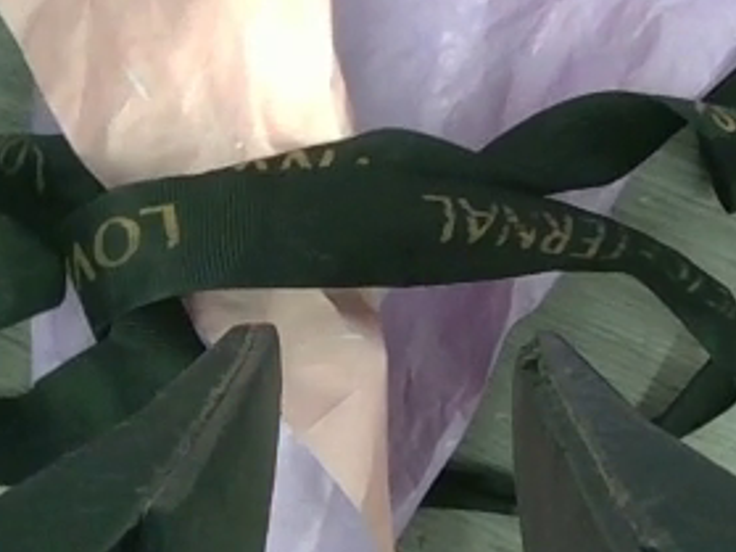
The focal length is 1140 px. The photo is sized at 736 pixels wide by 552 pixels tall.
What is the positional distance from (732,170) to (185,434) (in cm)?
20.7

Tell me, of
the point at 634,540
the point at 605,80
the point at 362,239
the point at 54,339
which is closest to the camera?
the point at 634,540

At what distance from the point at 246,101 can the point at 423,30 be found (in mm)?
88

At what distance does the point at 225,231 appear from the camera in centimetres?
20.5

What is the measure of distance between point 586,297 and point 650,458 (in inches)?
8.13

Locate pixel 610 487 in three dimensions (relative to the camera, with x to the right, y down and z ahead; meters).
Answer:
(0.019, 0.017, 0.091)

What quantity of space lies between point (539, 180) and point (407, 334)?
0.171 ft

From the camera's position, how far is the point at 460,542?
303 mm

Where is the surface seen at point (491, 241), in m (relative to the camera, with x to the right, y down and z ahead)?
(0.025, -0.007, 0.224)

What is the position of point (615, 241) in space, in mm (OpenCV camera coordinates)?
(53, -7, 241)

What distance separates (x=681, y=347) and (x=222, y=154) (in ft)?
0.464

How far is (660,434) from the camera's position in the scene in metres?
0.105

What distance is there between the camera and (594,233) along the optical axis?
23.7cm

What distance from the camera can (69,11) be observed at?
8.62 inches

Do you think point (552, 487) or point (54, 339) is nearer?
point (552, 487)

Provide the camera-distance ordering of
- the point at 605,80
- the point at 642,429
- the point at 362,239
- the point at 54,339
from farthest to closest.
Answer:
the point at 54,339, the point at 605,80, the point at 362,239, the point at 642,429

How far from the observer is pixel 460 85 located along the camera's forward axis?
29.3cm

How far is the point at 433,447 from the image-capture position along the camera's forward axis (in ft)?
0.913

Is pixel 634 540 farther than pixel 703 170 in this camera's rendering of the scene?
No

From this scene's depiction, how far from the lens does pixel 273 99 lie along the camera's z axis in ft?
0.719

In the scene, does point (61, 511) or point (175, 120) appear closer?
point (61, 511)

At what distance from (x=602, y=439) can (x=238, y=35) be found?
0.139m

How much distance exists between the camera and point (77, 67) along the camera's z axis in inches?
8.64
